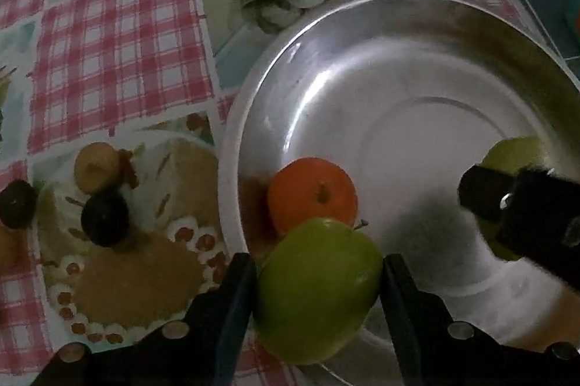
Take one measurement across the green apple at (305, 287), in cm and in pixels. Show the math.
True size ≈ 3.7 cm
Edges: (262, 264), (364, 320)
Apparent size = sqrt((364 - 262)^2 + (320 - 264)^2) = 116 px
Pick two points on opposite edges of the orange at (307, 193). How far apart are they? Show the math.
True size ≈ 3.7 cm
Edges: (267, 199), (354, 188)
Apparent size = sqrt((354 - 267)^2 + (199 - 188)^2) = 88 px
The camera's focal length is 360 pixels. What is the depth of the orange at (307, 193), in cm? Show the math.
Depth = focal length * true size / apparent size = 360 * 3.7 / 88 = 15.1 cm
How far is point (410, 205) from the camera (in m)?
0.184
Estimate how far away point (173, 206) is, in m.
0.171
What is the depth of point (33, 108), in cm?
17.7
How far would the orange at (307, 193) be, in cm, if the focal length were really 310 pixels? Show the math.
Depth = focal length * true size / apparent size = 310 * 3.7 / 88 = 13.0 cm
